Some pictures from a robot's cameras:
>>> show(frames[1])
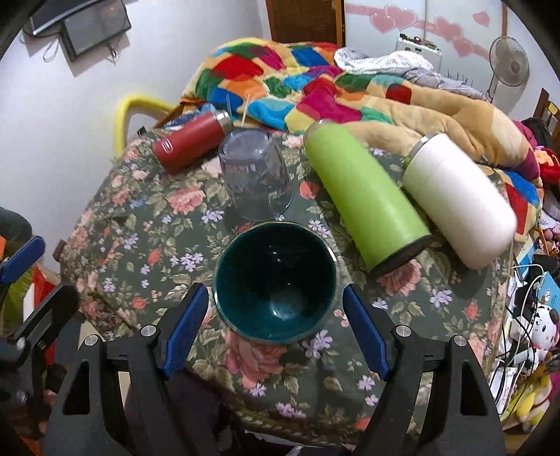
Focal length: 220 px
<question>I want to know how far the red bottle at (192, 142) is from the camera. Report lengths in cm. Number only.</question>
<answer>28.6</answer>
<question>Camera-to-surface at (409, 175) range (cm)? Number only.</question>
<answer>18.8</answer>
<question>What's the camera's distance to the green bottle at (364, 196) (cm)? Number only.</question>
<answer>17.3</answer>
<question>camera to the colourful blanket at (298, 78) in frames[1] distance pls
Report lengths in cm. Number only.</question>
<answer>63.3</answer>
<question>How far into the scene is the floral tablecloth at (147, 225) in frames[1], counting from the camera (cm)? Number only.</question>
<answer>27.5</answer>
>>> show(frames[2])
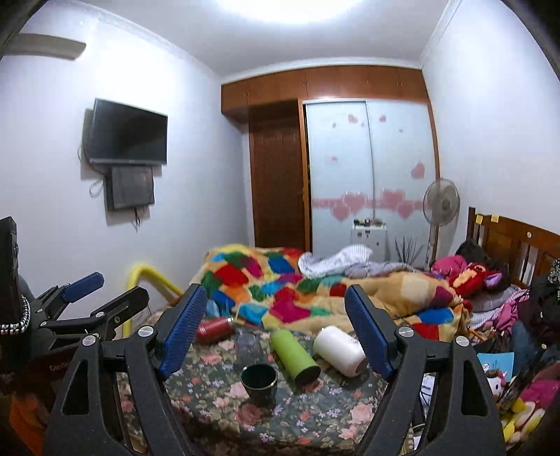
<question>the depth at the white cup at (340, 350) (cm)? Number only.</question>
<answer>41.9</answer>
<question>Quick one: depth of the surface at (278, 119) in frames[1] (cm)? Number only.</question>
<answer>49.3</answer>
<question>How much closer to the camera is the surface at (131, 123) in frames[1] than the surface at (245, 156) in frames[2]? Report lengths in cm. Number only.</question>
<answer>212.7</answer>
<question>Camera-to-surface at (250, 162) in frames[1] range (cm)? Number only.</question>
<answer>18.3</answer>
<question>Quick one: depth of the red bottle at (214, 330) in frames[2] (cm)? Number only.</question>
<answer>57.4</answer>
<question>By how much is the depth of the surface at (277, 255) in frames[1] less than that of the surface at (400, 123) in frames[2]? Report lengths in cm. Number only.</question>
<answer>171.3</answer>
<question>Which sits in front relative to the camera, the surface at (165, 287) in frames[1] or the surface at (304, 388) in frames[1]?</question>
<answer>surface at (304, 388) in frames[1]</answer>
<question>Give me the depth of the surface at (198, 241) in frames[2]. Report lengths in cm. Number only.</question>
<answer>215.5</answer>
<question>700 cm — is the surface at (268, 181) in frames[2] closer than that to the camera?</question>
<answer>Yes.</answer>
